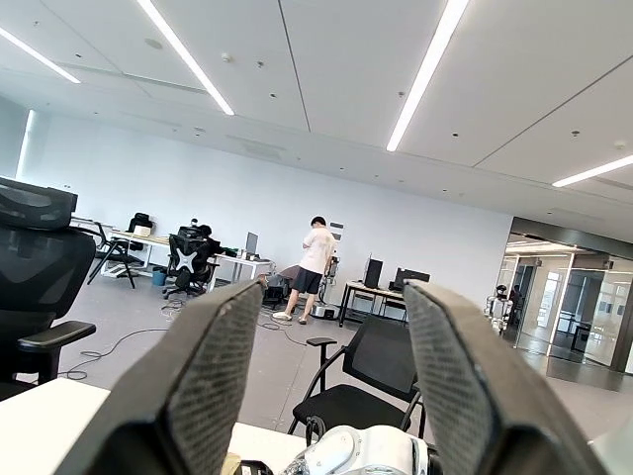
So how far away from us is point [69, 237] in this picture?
Point [69, 237] is at a depth of 1108 millimeters.
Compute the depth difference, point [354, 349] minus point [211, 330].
With point [211, 330] set to zero depth, point [354, 349] sits at 1544 millimeters.
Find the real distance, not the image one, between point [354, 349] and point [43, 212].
Measured in 3D, the distance from point [354, 349] to point [43, 212] is 1437 millimeters.
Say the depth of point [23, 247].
The image puts point [23, 247] at a depth of 1033 millimeters.
